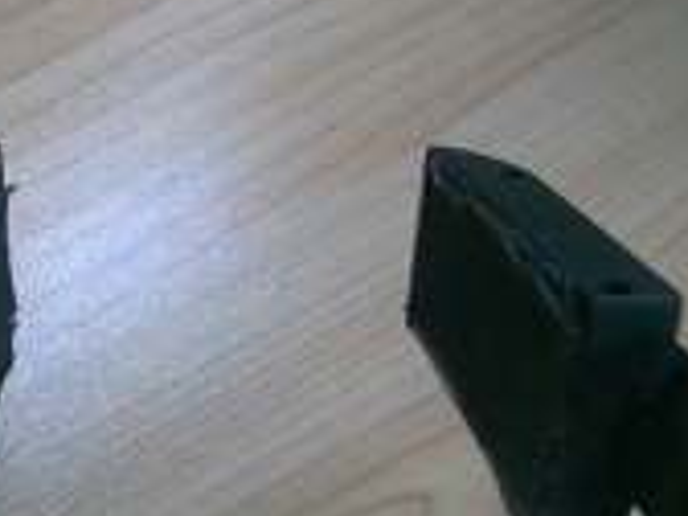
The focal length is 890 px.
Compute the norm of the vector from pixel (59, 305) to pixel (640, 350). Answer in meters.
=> About 0.091 meters
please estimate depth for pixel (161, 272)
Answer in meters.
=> About 0.151 meters
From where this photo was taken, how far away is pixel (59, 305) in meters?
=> About 0.140 meters
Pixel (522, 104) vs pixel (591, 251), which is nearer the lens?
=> Pixel (591, 251)
